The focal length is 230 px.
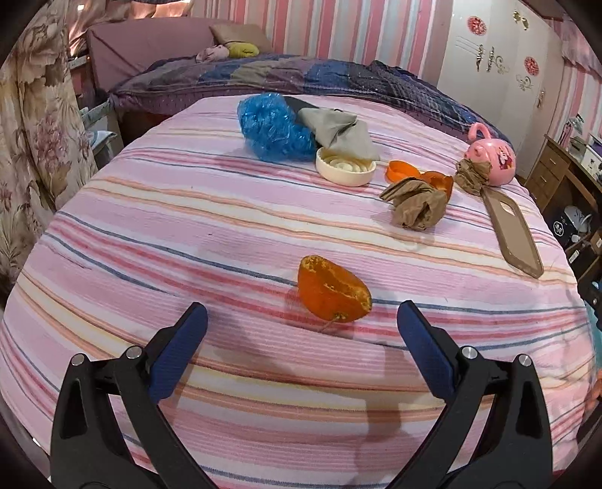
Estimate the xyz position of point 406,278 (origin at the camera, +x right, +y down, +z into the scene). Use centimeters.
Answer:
(7.2, 2.6, 14.6)

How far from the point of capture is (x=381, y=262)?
15.3 centimetres

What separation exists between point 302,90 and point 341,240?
768 mm

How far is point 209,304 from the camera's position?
12.0cm

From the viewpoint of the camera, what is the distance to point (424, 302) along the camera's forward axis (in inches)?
5.24

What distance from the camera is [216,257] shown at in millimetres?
142

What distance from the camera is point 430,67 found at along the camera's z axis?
168.8cm

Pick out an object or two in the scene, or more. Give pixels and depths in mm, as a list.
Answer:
- grey cloth (342, 132): 233 mm
- striped sheet (188, 233): 153 mm
- blue plastic bag (271, 128): 200 mm
- cream lid (344, 166): 220 mm
- orange peel (333, 292): 109 mm
- crumpled brown paper (414, 205): 164 mm

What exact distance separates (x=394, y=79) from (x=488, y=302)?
1271 mm

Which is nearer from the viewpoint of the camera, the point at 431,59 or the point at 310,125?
the point at 310,125

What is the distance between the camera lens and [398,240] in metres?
0.169

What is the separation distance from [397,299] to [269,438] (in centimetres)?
10.8

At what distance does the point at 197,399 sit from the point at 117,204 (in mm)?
182

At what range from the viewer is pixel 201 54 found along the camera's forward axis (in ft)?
3.755

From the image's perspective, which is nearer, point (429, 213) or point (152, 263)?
point (152, 263)

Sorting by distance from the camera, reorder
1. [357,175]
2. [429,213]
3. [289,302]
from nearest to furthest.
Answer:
[289,302] < [429,213] < [357,175]

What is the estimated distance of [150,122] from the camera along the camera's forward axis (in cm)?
89.4

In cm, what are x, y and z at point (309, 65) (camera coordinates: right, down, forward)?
(4.1, -80.9, 86.3)
